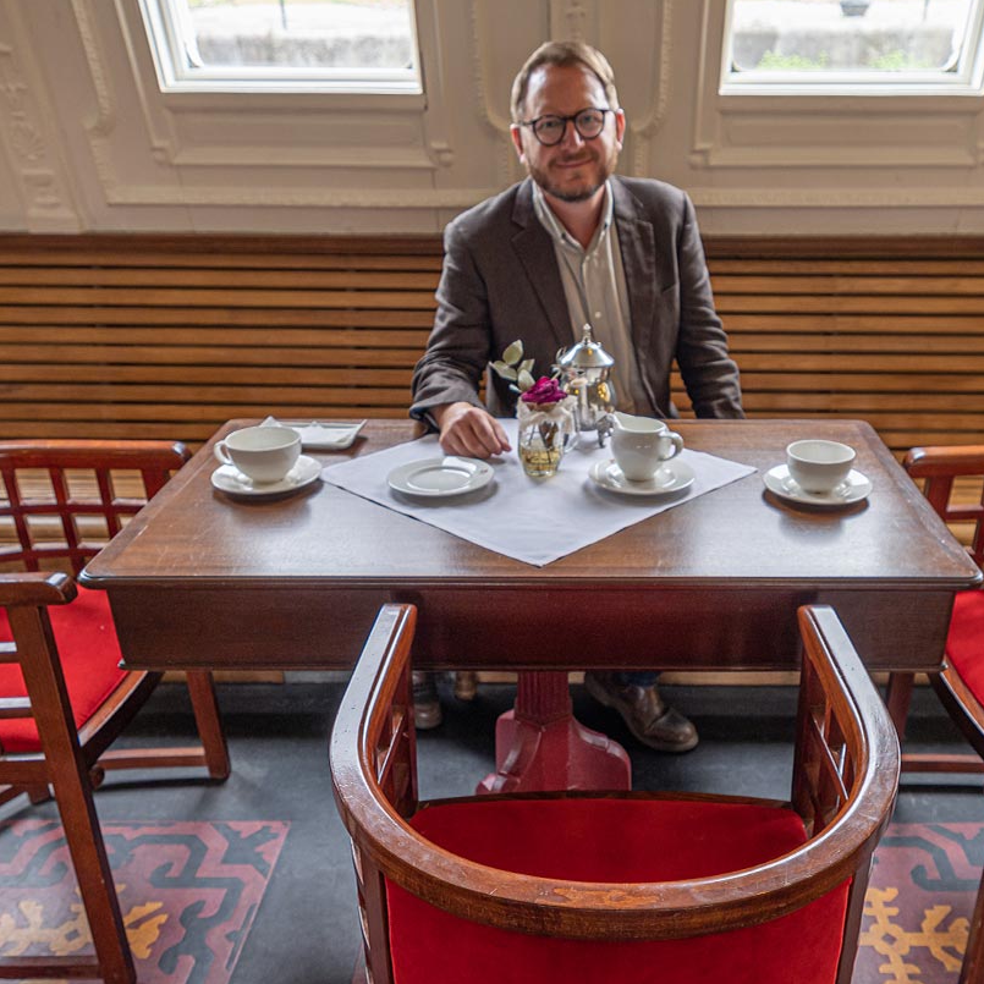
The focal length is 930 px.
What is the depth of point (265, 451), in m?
1.78
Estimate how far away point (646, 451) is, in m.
1.76
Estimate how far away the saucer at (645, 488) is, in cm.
178.7
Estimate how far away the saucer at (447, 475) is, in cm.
181.5
